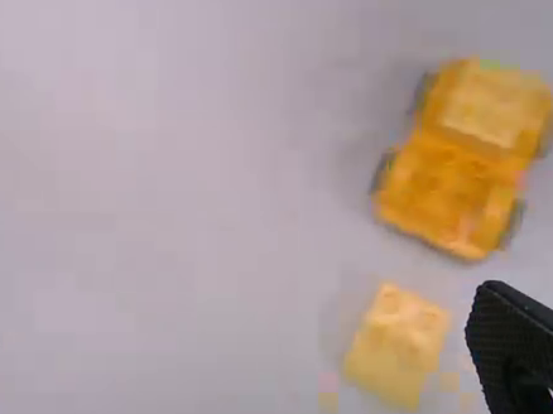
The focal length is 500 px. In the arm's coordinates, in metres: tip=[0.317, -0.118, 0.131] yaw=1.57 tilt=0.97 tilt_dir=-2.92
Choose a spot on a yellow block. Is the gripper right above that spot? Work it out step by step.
Yellow block: pixel (398, 346)
Going straight down, the gripper lands at: (337, 356)
Offset right in the image ≈ 0.029 m
Offset up in the image ≈ 0.003 m
Image right, in the arm's axes = (cos(yaw), sin(yaw)) = (cos(1.57), sin(1.57)) = (0.001, 1.000)
Image up, in the arm's axes = (-sin(yaw), cos(yaw)) = (-1.000, 0.001)
Move = offset right × image right + offset up × image up = 0.029 × (0.001, 1.000) + 0.003 × (-1.000, 0.001) = (-0.003, 0.029) m
Goal = tip + move = (0.317, -0.118) + (-0.003, 0.029) = (0.314, -0.089) m
Distance to move = √((-0.003)² + 0.029²) = 0.029 m
Lined up (within 0.02 m)? 0.029 ≥ 0.02, so no
